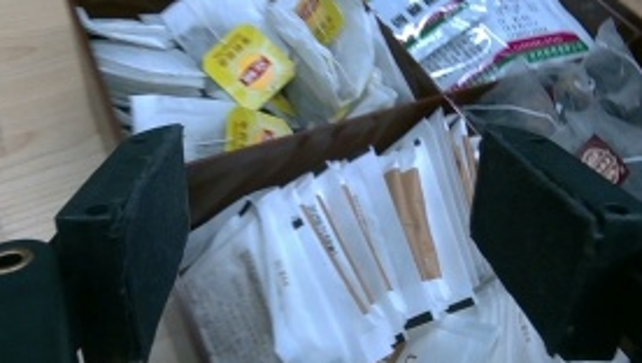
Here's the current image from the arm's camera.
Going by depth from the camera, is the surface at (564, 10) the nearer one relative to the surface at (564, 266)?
No.

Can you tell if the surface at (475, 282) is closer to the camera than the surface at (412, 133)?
Yes.

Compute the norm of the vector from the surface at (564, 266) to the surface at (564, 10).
Roughly 9.6 in.

